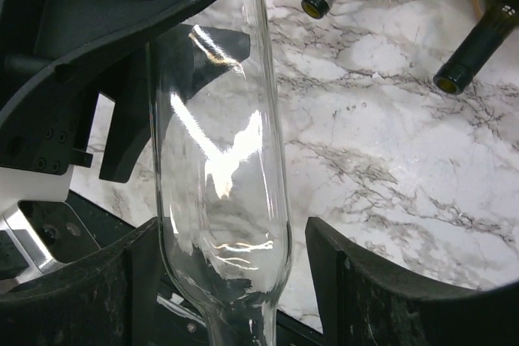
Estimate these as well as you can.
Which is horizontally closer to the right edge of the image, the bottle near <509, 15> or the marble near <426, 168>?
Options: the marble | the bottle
the bottle
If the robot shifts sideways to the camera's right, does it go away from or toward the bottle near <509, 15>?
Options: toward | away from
toward
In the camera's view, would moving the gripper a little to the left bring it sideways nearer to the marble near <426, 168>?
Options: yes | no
no
